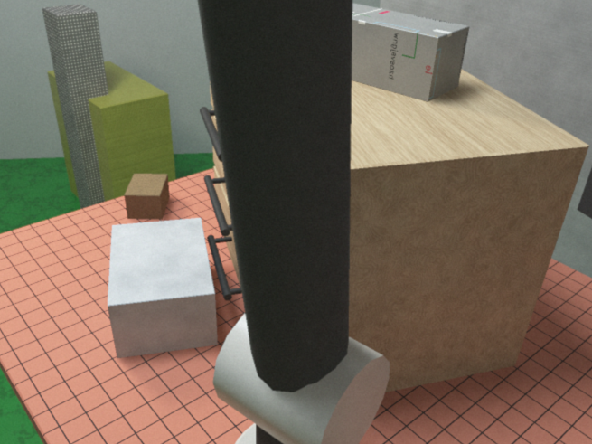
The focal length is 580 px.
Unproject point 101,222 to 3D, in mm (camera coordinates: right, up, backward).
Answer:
(-330, -2, -986)

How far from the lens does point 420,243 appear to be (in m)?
0.577

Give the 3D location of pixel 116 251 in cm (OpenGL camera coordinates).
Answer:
(-23.8, -4.0, -76.6)

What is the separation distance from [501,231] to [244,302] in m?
0.310

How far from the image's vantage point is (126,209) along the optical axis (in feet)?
3.368

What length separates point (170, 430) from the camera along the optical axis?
0.628 metres

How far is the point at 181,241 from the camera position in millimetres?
791

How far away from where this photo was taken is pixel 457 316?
649mm

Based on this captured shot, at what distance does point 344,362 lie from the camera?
44.6 centimetres

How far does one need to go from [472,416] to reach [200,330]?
0.342 metres

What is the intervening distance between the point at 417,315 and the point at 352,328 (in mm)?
75

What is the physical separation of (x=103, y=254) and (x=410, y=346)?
50.9 cm

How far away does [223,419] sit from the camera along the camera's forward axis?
644 millimetres

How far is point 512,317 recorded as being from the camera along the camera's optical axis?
678 mm

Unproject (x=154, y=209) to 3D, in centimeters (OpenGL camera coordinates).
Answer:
(-24.2, 2.1, -99.0)

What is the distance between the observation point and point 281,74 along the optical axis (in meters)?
0.286
